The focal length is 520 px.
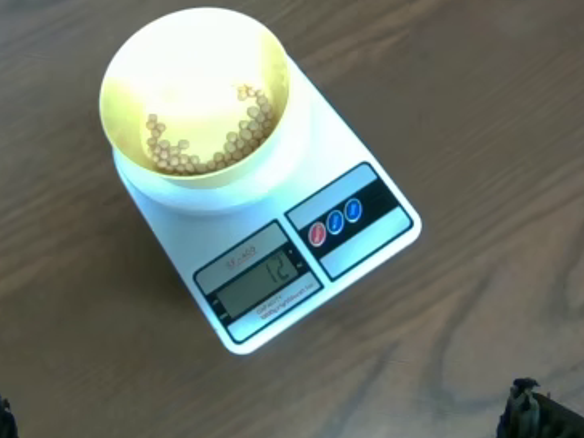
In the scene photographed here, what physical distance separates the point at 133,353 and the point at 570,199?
0.312 m

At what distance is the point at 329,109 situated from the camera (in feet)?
1.221

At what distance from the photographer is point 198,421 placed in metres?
0.324

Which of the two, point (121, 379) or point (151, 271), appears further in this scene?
point (151, 271)

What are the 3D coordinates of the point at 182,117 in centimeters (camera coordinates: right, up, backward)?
(-7.5, 6.8, -35.2)

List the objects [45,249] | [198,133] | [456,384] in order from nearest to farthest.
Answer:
[456,384]
[198,133]
[45,249]

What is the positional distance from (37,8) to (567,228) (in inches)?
18.25

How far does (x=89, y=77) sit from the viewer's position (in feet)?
1.392

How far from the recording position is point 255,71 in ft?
1.153

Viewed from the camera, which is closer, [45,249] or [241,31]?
[241,31]

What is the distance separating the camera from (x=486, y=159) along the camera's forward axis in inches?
14.85

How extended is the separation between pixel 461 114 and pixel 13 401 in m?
0.373

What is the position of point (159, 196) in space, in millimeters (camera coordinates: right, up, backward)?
(-83, 14, -322)

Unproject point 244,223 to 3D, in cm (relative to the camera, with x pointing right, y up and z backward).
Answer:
(-3.2, -0.3, -34.6)

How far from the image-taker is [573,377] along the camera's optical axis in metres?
0.322

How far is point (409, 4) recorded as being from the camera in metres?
0.430

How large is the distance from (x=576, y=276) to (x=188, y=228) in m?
0.254

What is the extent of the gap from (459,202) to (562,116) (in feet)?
0.333

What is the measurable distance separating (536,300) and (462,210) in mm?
74

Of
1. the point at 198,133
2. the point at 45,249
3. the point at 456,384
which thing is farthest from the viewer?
the point at 45,249

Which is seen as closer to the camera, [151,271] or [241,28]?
[241,28]

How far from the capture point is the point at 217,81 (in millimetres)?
359

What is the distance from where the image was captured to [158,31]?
33.5 centimetres
